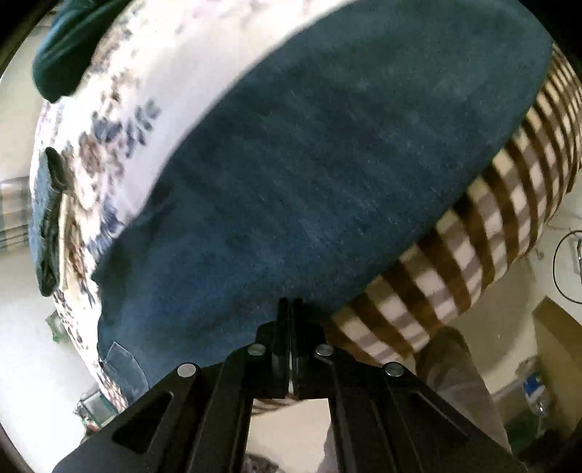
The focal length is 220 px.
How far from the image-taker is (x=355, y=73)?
0.10m

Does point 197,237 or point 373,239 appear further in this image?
point 197,237

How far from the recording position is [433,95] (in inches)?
3.26

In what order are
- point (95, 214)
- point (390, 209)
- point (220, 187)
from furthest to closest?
1. point (95, 214)
2. point (220, 187)
3. point (390, 209)

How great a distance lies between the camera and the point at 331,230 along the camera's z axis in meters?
0.12

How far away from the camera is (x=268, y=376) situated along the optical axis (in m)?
0.08

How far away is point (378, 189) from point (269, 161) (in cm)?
6.3

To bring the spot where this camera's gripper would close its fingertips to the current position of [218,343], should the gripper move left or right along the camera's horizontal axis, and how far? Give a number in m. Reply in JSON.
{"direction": "left", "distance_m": 0.052}

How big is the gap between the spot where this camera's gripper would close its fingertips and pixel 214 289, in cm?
5.4

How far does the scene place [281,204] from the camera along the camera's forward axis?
0.410 feet

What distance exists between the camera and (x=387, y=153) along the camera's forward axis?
3.96 inches

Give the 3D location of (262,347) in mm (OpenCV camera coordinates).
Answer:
(-10, 39, 84)

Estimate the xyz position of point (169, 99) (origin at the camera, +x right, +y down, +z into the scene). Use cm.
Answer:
(-10.0, -12.8, 14.1)

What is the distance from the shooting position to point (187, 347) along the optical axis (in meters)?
0.17

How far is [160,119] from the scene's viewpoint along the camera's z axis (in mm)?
149

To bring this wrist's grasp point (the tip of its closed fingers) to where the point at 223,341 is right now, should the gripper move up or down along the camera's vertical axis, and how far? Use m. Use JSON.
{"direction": "down", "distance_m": 0.029}

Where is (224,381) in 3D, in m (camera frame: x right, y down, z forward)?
(-0.021, 0.044, 0.064)

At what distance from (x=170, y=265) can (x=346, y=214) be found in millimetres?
136

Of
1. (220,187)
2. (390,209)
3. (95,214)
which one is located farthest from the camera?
(95,214)

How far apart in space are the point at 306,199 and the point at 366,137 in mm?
47

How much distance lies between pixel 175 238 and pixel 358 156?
0.460 feet

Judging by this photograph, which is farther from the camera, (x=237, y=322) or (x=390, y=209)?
(x=237, y=322)

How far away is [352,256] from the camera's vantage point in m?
0.12

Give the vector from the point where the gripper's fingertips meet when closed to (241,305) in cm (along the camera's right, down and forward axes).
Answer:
(-3.0, -0.1, 1.1)

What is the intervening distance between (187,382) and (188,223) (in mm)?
118

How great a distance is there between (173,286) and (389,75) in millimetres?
210
